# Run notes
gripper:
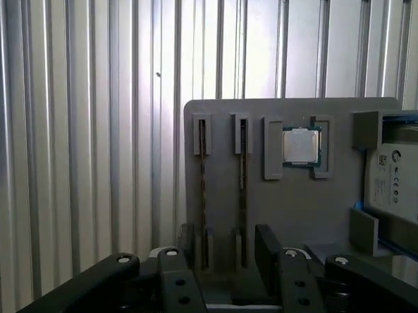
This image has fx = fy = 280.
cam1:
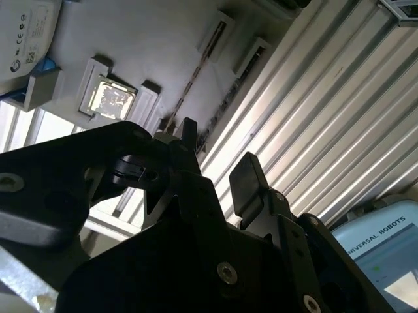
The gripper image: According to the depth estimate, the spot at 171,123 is 26.5 cm from the camera.
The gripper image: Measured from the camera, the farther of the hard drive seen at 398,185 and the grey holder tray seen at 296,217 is the grey holder tray.
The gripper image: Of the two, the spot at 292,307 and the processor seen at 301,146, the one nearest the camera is the spot at 292,307.
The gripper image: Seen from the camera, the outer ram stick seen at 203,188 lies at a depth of 26.1 cm.
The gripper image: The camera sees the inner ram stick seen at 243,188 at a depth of 26.1 cm.
